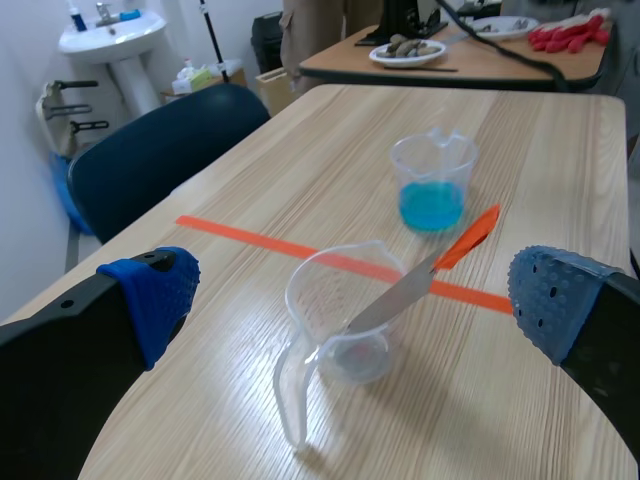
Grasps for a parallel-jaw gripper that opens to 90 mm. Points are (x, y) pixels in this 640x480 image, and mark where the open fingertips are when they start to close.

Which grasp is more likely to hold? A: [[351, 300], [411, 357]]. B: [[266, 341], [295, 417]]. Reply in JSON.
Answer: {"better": "A", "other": "slips"}

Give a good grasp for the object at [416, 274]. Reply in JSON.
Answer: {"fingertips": [[281, 303], [336, 379]]}

